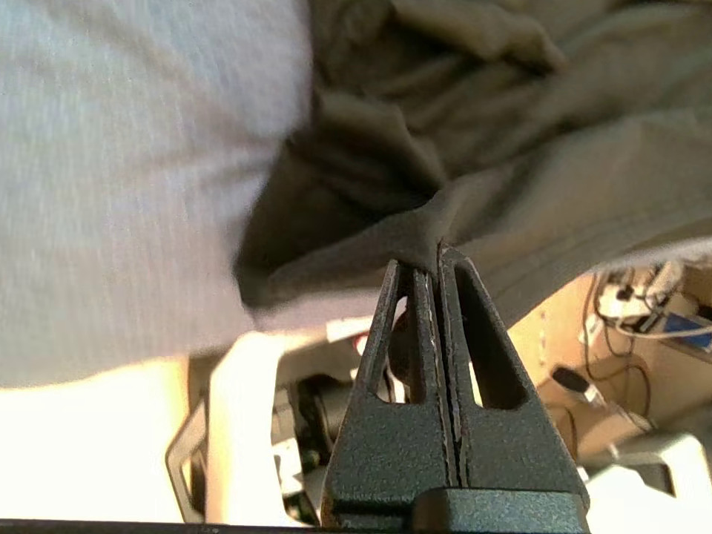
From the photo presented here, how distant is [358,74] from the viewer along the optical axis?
254 mm

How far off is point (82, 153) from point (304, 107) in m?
0.10

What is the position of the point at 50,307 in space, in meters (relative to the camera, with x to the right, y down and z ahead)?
(-0.146, 0.019, 0.239)

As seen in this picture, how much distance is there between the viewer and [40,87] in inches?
8.00

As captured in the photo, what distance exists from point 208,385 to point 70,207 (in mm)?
461

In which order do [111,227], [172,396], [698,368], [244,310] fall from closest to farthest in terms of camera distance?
[111,227], [244,310], [172,396], [698,368]

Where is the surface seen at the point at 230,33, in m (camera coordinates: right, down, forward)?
(-0.058, -0.108, 0.228)

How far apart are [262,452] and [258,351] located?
0.16 m

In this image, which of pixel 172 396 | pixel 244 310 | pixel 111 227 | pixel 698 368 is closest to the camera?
pixel 111 227

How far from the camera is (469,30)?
24.5cm

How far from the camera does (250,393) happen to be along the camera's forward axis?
2.094 ft

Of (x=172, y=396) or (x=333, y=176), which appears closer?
(x=333, y=176)

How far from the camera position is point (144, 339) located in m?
0.28

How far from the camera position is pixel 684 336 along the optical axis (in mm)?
1241

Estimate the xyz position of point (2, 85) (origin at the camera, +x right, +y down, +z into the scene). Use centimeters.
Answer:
(-13.8, -7.1, 19.9)

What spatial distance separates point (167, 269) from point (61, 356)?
74mm

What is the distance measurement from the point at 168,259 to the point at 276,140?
3.21 inches

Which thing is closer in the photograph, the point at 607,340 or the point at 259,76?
the point at 259,76

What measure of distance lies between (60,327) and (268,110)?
0.490ft

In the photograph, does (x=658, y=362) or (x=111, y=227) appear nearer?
(x=111, y=227)

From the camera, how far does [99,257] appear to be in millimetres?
235

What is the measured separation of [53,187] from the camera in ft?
0.71

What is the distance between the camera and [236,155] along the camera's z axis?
0.800 ft
